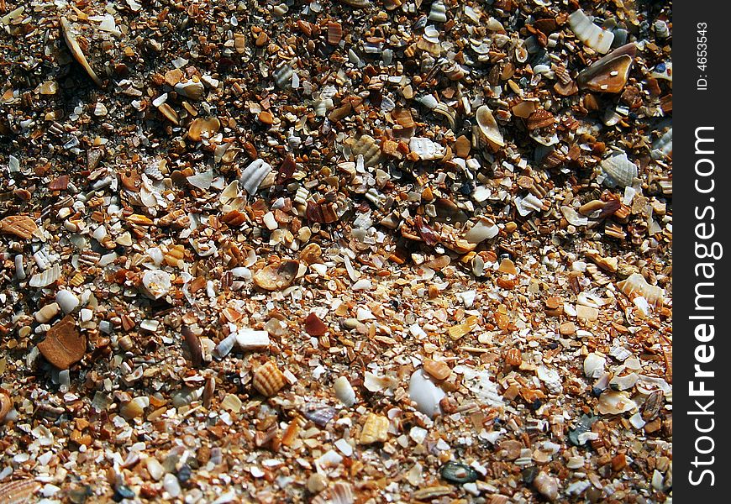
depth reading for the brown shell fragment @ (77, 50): 33.2 centimeters
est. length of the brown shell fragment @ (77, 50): 2.5 centimeters
